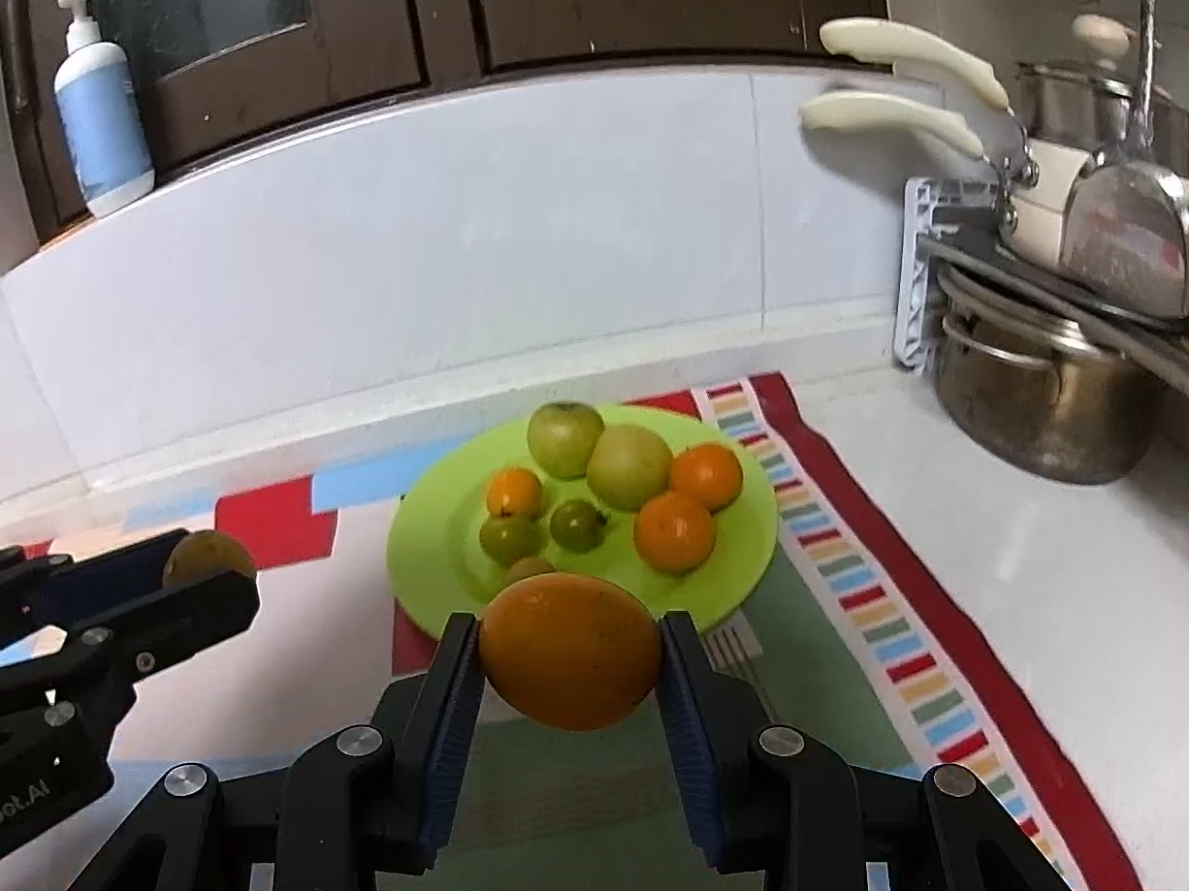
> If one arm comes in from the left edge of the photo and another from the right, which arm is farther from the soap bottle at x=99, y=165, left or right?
right
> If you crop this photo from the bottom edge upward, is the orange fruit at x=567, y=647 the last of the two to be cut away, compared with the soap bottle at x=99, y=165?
no
